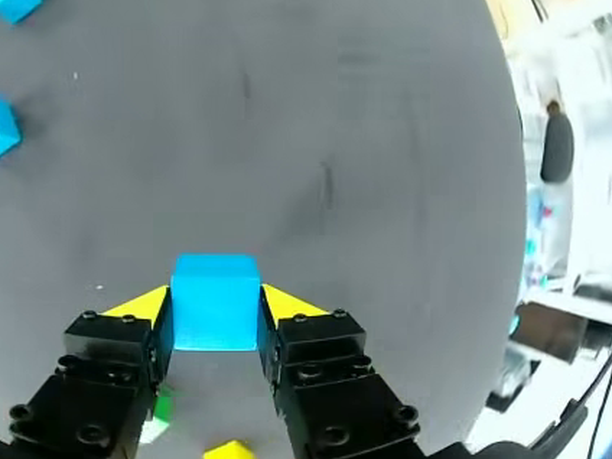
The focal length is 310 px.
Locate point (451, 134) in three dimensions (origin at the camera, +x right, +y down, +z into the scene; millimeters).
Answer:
(130, -73, 235)

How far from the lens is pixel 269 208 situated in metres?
0.184

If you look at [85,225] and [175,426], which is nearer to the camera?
[85,225]

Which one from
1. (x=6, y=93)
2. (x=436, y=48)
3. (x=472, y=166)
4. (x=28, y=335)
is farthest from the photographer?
(x=472, y=166)

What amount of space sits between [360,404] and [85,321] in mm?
72

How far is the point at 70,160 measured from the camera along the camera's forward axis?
13.6cm

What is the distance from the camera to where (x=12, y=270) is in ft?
0.422

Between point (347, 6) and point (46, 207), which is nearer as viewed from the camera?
point (46, 207)

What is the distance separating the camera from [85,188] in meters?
0.142

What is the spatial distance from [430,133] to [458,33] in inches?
4.91

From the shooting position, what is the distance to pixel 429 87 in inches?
8.72

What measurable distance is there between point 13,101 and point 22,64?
27 millimetres

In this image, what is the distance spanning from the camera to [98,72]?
13.3 cm

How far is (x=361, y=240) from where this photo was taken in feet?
0.696

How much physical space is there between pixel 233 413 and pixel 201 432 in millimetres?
32

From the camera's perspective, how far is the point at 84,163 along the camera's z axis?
5.50 inches

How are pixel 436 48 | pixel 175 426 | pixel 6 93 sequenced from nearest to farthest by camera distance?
pixel 6 93
pixel 175 426
pixel 436 48

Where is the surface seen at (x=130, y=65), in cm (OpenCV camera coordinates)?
(-10.1, -9.7, 14.0)

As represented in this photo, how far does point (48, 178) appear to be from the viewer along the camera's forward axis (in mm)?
132

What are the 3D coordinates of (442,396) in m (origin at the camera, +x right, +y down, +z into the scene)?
(0.172, 0.197, 0.295)

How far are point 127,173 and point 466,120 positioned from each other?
278 mm

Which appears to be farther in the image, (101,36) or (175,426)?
(175,426)

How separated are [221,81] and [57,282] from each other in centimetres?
16.6
